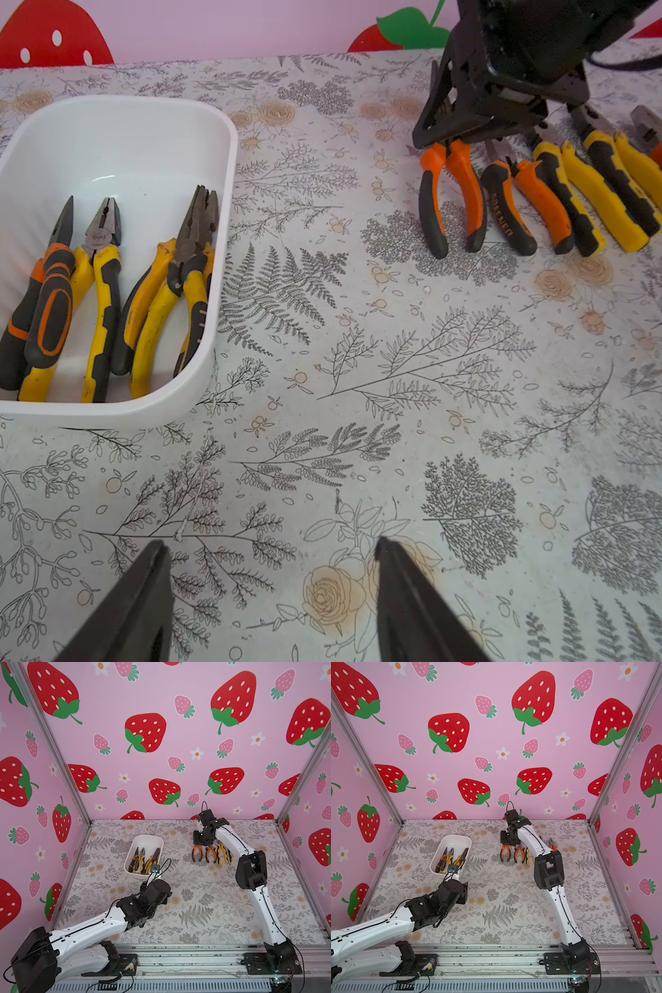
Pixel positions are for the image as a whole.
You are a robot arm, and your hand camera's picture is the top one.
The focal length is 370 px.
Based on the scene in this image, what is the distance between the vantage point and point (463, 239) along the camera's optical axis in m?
0.328

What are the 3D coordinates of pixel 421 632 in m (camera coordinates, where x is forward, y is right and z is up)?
(0.065, 0.015, -0.049)

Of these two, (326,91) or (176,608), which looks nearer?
(176,608)

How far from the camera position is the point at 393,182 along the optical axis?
0.354 m

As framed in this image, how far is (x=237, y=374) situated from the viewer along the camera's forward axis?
0.812 ft

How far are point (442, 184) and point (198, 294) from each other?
24.7 centimetres

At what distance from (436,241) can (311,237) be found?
0.100m

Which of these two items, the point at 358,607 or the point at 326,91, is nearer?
the point at 358,607

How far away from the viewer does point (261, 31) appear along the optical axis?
43.7 centimetres

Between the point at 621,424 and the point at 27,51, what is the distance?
63.9 centimetres

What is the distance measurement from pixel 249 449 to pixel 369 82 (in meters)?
0.402

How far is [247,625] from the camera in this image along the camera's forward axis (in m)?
0.183

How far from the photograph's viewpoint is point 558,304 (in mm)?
306

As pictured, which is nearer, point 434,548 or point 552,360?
point 434,548

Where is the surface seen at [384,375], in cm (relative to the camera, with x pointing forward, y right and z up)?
(26.0, 3.5, -2.9)

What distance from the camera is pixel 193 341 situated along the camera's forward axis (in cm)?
21.6

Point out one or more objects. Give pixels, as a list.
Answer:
- white storage box [123, 103]

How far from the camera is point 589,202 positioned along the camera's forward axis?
1.197 feet
